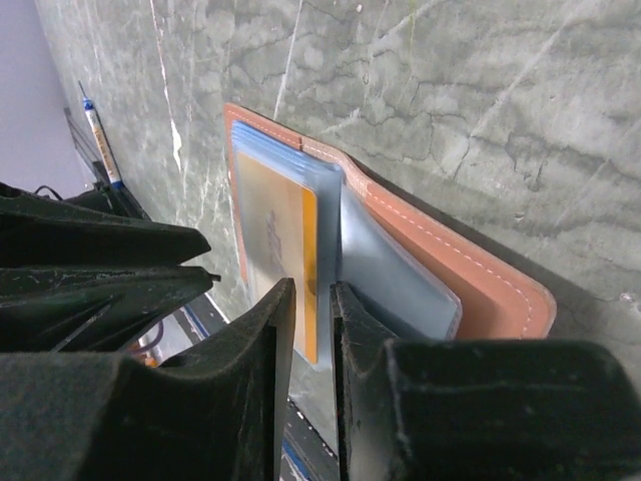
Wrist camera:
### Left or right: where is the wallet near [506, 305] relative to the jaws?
Right.

